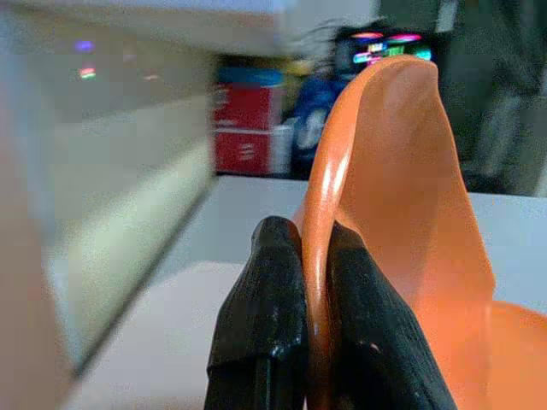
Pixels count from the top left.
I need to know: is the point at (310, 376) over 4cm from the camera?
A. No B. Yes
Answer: B.
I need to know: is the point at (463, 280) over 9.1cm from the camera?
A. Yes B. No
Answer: A.
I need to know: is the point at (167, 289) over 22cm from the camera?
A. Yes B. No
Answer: A.
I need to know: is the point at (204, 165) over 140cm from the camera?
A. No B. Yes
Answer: A.
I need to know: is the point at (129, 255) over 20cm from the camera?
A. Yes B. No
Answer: A.
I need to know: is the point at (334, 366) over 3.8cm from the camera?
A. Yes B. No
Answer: A.
